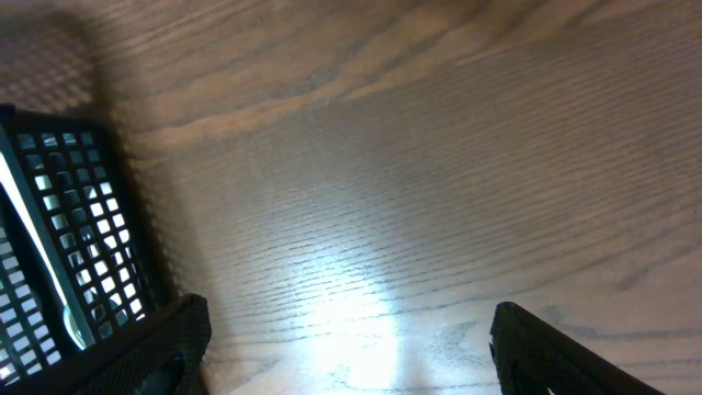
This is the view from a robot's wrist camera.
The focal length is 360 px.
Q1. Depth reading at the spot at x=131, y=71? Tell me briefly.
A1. Approximately 26 cm.

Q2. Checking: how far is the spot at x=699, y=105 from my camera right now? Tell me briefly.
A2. 21 cm or so.

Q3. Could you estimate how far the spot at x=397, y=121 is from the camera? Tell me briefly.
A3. The camera is 24 cm from the spot at x=397, y=121.

